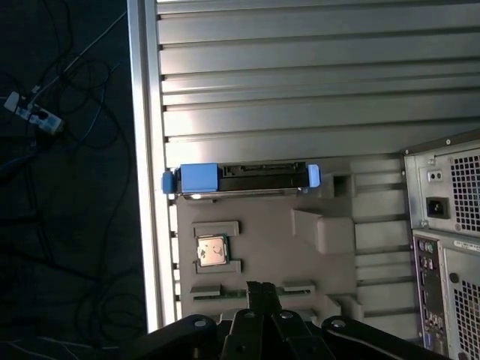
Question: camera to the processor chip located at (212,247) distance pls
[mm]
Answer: 350 mm

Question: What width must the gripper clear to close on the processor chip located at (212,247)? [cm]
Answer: 3 cm

